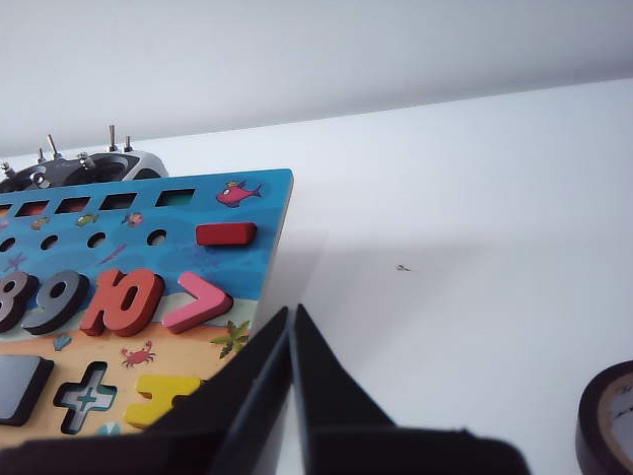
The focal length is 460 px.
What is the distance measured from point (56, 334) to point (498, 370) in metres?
0.234

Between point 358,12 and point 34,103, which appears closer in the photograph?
point 358,12

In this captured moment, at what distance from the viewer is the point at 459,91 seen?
20.04 inches

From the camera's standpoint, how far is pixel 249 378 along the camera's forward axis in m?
0.081

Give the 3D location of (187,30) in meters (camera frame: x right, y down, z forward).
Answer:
(-0.160, -0.255, 0.574)

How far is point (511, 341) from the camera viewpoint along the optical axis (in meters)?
0.223

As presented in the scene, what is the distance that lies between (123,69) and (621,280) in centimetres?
63.8

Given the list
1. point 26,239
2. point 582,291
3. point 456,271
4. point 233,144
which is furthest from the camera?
point 233,144

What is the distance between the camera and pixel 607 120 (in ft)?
1.215

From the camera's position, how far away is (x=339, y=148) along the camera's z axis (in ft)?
1.510

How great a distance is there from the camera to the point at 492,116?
1.413 ft

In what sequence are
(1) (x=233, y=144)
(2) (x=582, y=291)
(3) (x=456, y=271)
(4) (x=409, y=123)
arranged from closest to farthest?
(2) (x=582, y=291) < (3) (x=456, y=271) < (4) (x=409, y=123) < (1) (x=233, y=144)

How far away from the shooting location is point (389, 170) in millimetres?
394

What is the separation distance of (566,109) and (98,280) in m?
0.395

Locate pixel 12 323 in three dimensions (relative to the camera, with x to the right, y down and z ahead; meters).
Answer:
(-0.178, 0.050, 0.272)

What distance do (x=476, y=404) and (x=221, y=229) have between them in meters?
0.156

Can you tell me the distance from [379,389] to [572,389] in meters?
0.082

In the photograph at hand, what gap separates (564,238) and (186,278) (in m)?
0.219

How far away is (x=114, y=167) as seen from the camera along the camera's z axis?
40.2cm

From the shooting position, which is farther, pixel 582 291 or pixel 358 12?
pixel 358 12

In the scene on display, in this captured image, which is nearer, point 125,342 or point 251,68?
point 125,342

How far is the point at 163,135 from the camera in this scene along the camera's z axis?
68.5cm

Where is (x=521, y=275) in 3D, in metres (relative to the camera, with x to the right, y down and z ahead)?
(0.114, 0.021, 0.256)
